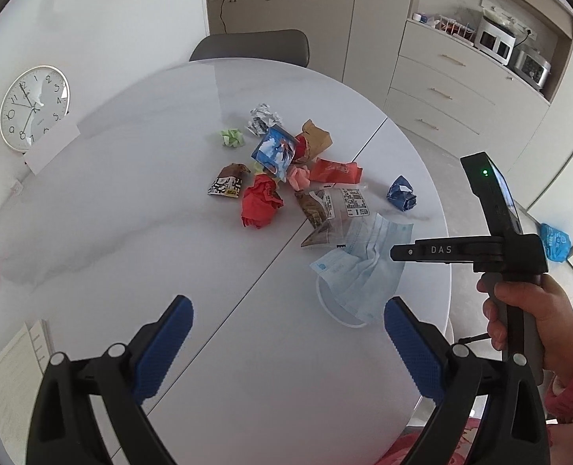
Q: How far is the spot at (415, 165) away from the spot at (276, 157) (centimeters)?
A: 26.8
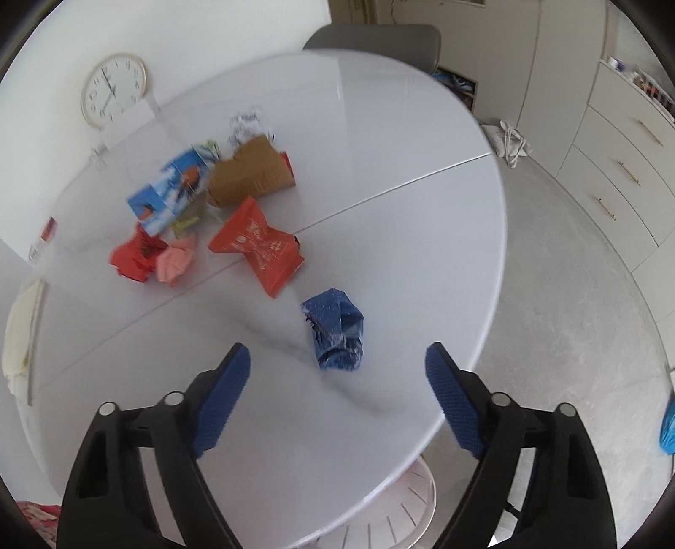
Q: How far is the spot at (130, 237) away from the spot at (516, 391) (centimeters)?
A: 114.2
